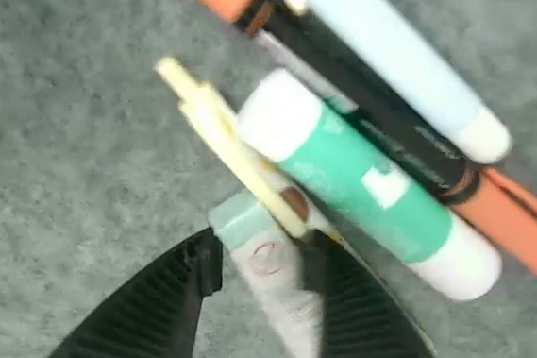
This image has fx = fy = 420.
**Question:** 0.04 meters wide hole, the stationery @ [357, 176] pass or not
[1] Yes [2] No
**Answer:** [1] Yes

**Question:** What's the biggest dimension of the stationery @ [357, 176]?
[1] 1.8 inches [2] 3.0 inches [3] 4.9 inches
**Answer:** [2] 3.0 inches

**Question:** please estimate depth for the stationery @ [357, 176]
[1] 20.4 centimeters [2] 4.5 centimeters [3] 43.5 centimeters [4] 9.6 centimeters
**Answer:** [4] 9.6 centimeters

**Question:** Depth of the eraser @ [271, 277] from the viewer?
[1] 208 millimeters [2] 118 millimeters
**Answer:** [2] 118 millimeters

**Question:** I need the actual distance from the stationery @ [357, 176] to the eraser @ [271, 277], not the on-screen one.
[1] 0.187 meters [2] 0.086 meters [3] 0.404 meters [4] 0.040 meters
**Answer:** [4] 0.040 meters

